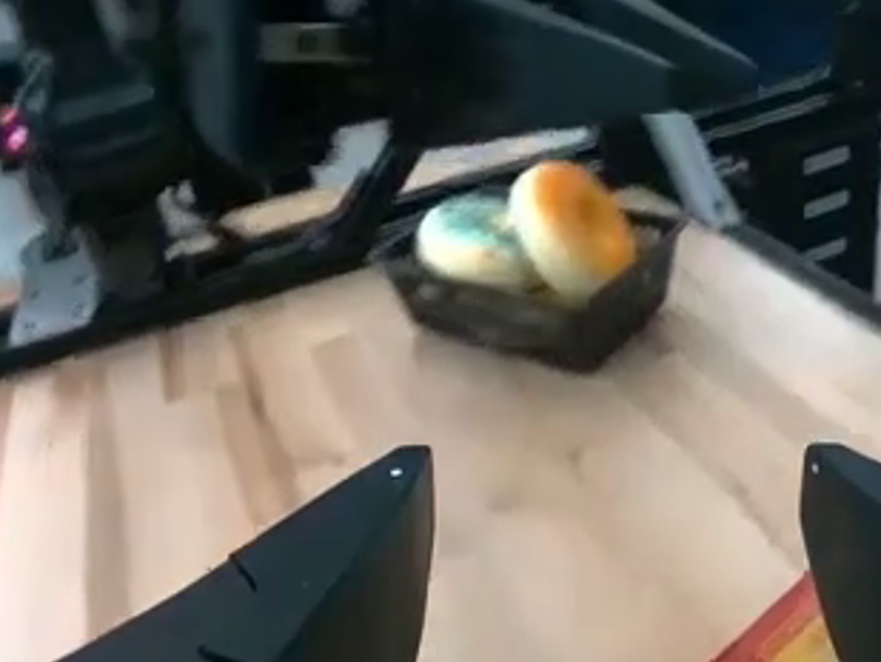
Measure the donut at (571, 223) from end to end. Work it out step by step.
Real span ≈ 7.1 cm
Endpoints: (532, 170), (607, 282)
Span in pixels = √((607 − 532)² + (282 − 170)²) = 135 px
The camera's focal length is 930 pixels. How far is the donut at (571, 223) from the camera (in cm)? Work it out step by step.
Distance from the camera = focal length × real span ÷ span in pixels = 930 × 7.1 ÷ 135 = 48.9 cm
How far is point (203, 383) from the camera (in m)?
0.538
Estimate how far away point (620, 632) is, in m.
0.340
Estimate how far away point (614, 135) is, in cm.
69.5
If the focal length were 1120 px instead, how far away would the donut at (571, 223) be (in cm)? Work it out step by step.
Distance from the camera = focal length × real span ÷ span in pixels = 1120 × 7.1 ÷ 135 = 58.9 cm
